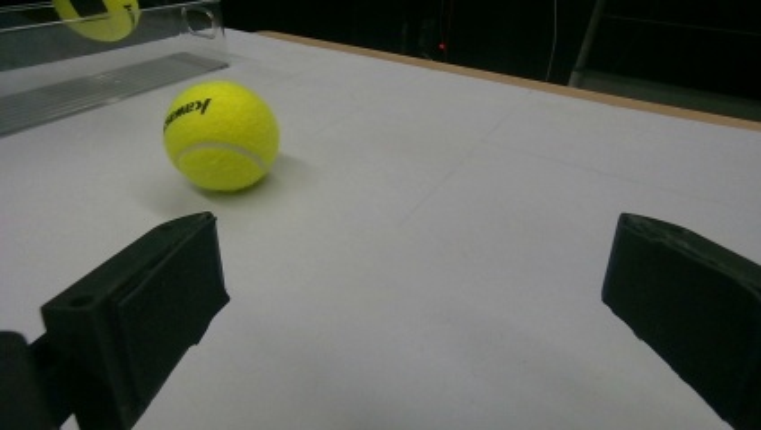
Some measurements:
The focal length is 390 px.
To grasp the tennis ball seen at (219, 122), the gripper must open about 6 cm.
